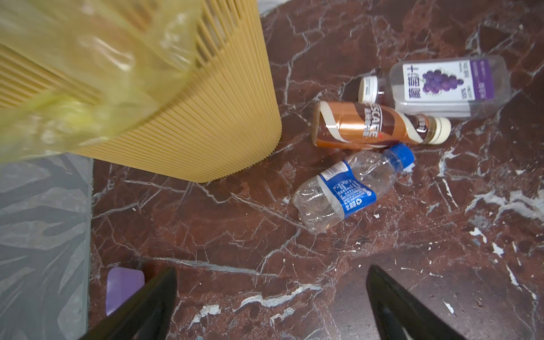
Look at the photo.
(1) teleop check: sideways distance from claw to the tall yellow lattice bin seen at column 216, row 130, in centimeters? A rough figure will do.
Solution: That's 5 cm to the left.
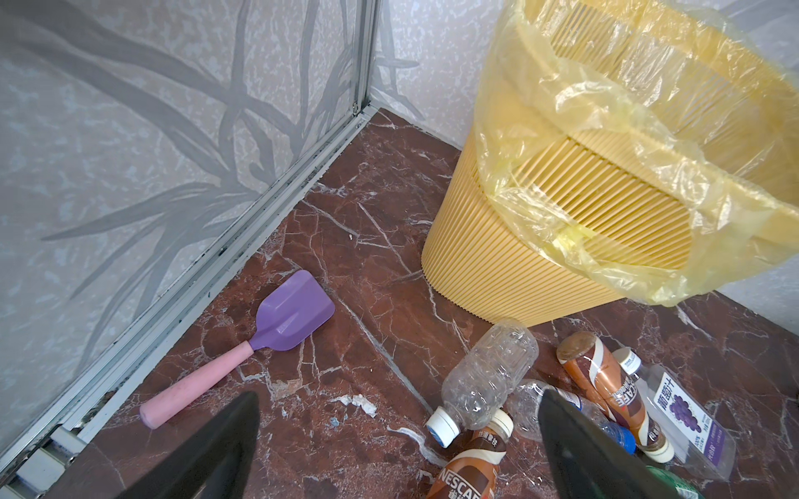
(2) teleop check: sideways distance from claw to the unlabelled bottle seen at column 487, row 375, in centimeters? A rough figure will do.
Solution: That's 10 cm to the right.
